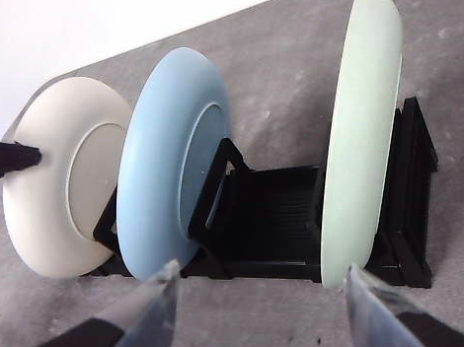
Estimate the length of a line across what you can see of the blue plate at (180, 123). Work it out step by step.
Actual span ≈ 18.1 cm
Edge pixels: (138, 278), (200, 53)
Span in pixels = √((200 - 138)² + (278 - 53)²) = 233 px
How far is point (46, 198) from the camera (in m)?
0.38
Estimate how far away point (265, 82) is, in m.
0.57
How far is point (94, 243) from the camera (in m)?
0.44
